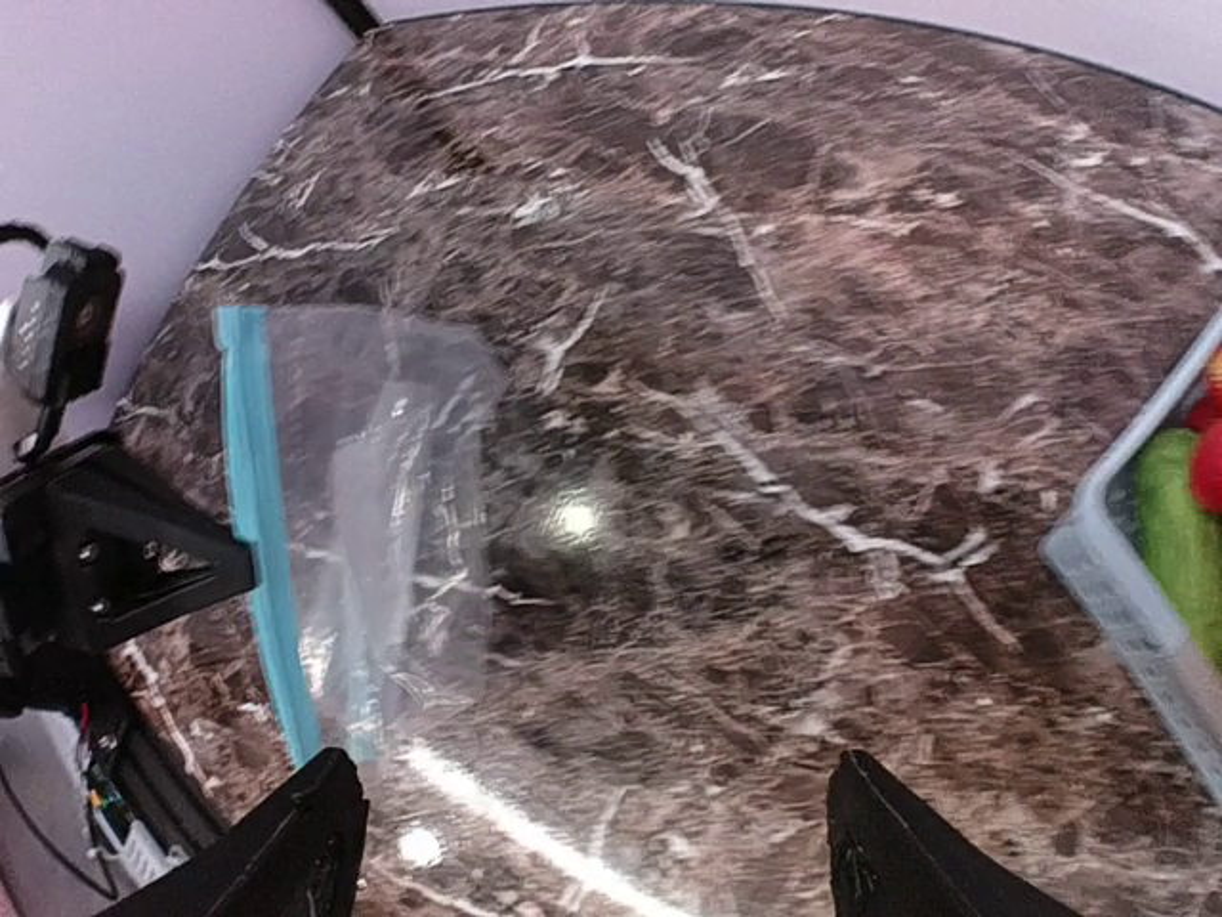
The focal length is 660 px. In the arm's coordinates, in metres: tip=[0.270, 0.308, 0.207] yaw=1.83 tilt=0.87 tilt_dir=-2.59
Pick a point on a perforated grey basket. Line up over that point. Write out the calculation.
Perforated grey basket: pixel (1142, 606)
Spot straight below the gripper: (744, 733)
Offset right in the image: about 0.148 m
Offset up in the image: about 0.027 m
Image right, in the arm's axes = (cos(yaw), sin(yaw)) = (cos(1.83), sin(1.83)) = (-0.256, 0.967)
Image up, in the arm's axes = (-sin(yaw), cos(yaw)) = (-0.967, -0.256)
Move = offset right * image right + offset up * image up = 0.148 * (-0.256, 0.967) + 0.027 * (-0.967, -0.256) = (-0.064, 0.136) m
Target = tip + move = (0.270, 0.308) + (-0.064, 0.136) = (0.206, 0.444) m
Distance to move = sqrt((-0.064)^2 + 0.136^2) = 0.150 m
Lined up before moving (within 0.02 m)? 0.150 >= 0.02, so no
